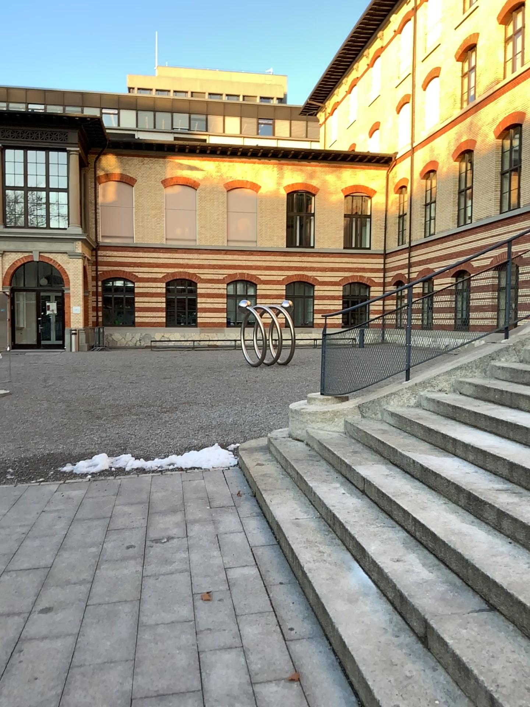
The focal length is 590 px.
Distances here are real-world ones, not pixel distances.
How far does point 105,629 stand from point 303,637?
3.40 ft

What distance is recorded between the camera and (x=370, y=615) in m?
2.83

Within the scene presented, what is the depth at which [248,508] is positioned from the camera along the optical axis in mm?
4688

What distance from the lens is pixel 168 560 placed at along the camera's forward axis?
3877 mm

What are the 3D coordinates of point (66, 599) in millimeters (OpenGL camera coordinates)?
(-1132, -1452, -3357)

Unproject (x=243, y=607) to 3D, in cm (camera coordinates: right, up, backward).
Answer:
(-12, -144, -322)

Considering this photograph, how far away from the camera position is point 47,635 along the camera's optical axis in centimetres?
300

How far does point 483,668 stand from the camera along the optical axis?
7.18 ft

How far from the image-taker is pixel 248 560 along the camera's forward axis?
3799mm

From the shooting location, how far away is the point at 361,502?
3998 mm

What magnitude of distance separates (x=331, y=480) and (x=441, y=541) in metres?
1.52

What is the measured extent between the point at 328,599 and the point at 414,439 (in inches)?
80.2

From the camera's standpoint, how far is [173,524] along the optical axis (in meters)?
4.37

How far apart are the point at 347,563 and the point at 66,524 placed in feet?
7.05

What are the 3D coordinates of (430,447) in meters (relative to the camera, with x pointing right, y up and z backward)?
(1.28, -0.78, -4.49)

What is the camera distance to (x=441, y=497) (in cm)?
365
